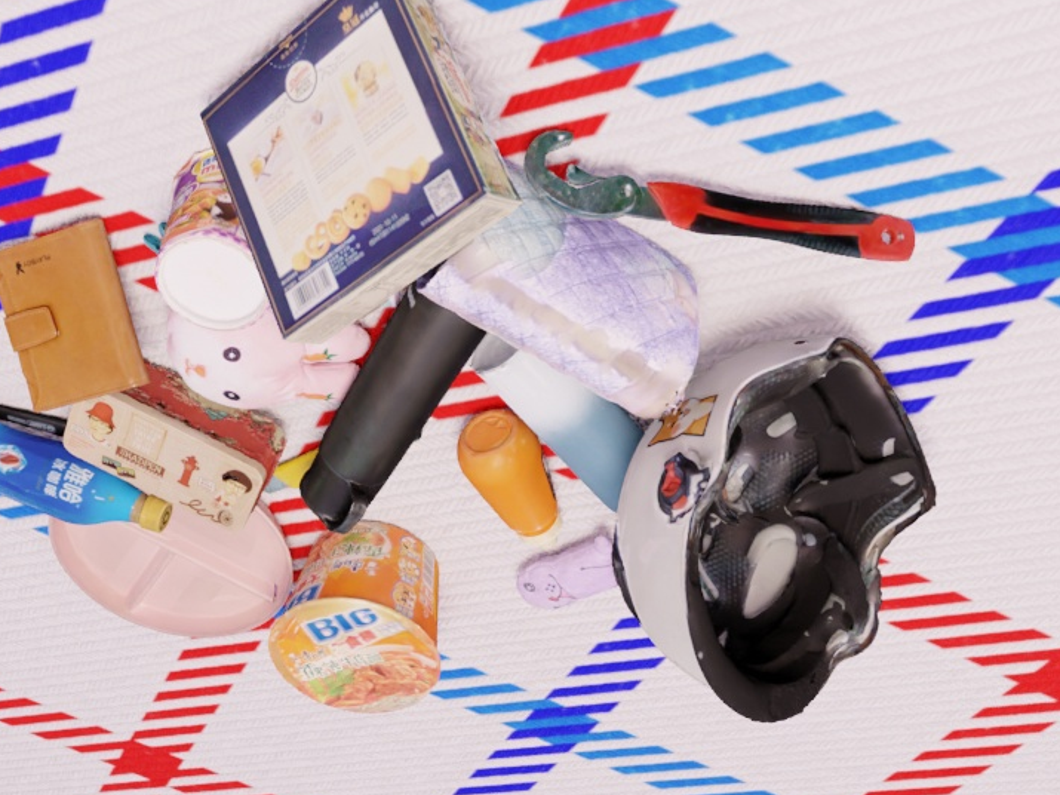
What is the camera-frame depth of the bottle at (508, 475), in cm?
111.7
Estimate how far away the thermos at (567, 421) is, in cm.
105.6
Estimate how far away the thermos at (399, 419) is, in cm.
104.4
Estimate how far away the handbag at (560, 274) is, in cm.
93.2
